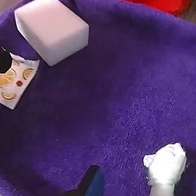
(1) Would the knotted white cloth @ (165, 194) be farther from the viewpoint than point (106, 151)? Answer in JSON.
Solution: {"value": false}
(2) At what distance from the camera does the purple towel @ (136, 98) appear, in cm? No need to be exact. Answer in JSON.
Solution: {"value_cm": 20}
(3) Can you tell how far the white sponge block @ (52, 33) is from the camera, in cm? No need to be exact. Answer in JSON.
Solution: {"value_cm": 22}
